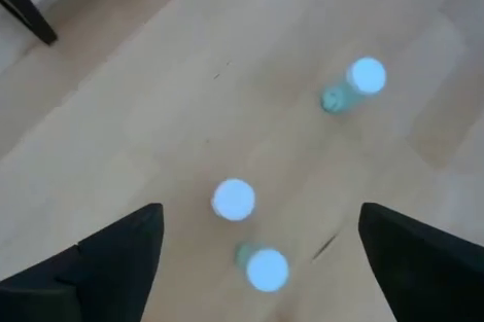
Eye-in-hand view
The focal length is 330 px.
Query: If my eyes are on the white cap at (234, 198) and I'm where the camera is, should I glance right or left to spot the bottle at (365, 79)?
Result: Right
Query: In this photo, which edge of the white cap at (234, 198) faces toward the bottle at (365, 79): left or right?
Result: Right
